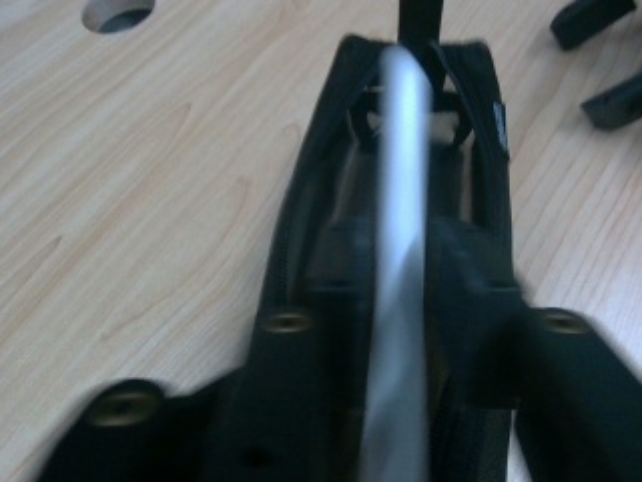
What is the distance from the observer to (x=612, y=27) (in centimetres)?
24.2

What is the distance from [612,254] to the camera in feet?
0.597

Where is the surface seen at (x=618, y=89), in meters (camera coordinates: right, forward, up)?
(0.138, 0.189, 0.070)

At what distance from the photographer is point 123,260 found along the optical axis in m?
0.213

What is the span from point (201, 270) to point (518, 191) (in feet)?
0.506

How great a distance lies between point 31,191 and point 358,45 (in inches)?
7.36

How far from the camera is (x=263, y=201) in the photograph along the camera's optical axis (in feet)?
0.713

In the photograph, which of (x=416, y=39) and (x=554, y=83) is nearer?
(x=416, y=39)

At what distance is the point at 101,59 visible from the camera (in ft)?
0.921

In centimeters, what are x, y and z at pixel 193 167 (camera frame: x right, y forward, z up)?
(-6.6, 23.2, 3.8)

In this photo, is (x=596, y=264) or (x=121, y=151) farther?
(x=121, y=151)

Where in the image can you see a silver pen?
[400,201]

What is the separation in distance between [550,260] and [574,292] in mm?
17

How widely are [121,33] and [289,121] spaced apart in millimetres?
141

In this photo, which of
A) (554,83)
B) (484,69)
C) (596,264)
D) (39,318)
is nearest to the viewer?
(484,69)

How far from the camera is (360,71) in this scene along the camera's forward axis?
0.528ft

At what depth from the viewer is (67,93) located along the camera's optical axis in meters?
0.270

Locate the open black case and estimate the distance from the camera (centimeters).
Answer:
(480, 129), 13.7 centimeters

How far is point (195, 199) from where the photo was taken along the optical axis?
223 millimetres
